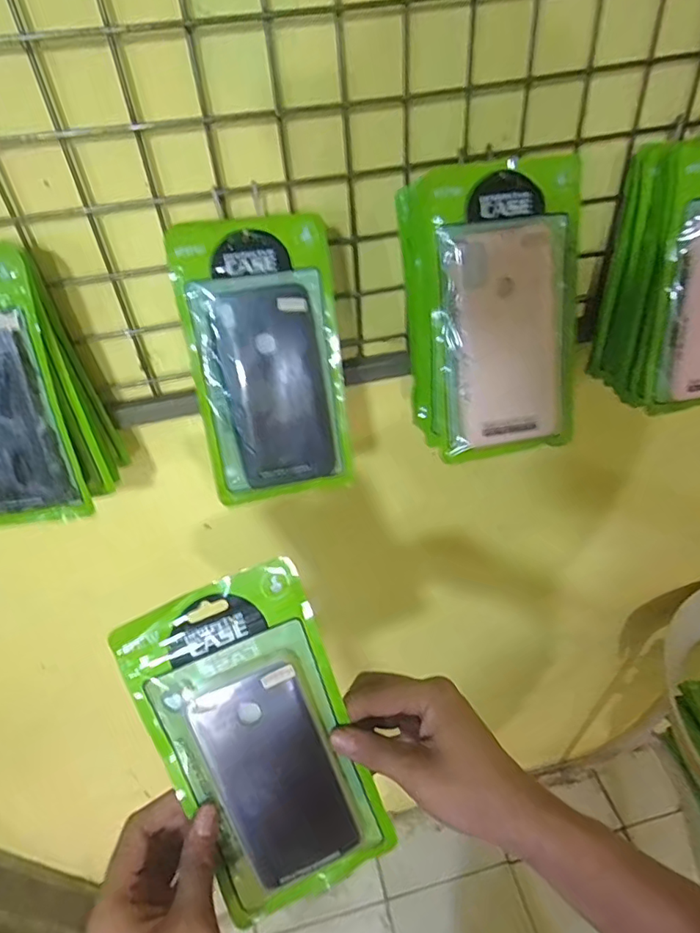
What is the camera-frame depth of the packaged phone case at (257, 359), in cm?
42.1
